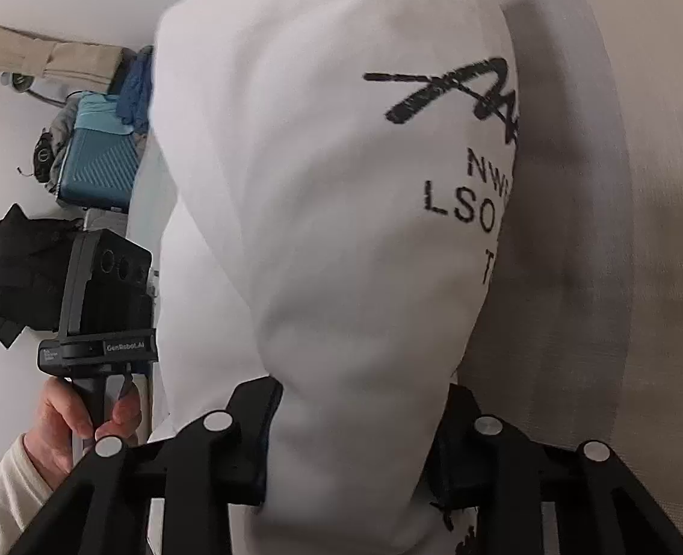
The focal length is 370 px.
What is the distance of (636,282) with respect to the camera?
0.099 metres

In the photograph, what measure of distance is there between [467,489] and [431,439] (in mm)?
16

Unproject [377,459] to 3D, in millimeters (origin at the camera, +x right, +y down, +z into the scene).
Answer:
(8, 42, 78)

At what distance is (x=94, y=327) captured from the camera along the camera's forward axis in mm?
202

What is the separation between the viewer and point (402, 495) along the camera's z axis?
7.9cm

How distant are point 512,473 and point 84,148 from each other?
4.219 feet

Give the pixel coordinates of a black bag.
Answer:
[16, 268]

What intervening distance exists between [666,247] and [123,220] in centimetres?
125.0

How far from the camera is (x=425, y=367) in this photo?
0.260ft

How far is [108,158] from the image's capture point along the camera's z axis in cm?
97.7

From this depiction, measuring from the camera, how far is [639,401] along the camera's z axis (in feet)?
0.301

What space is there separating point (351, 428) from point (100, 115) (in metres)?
1.287

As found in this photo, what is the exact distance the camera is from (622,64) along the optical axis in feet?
0.324

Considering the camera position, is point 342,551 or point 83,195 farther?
point 83,195

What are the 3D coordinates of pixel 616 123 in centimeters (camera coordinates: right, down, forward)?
(10.3, -5.8, 10.4)

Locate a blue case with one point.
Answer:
(100, 165)

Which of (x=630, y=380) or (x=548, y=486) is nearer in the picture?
(x=548, y=486)

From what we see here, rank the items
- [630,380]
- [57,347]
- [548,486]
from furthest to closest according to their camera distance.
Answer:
1. [57,347]
2. [630,380]
3. [548,486]

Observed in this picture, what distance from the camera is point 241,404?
0.091m
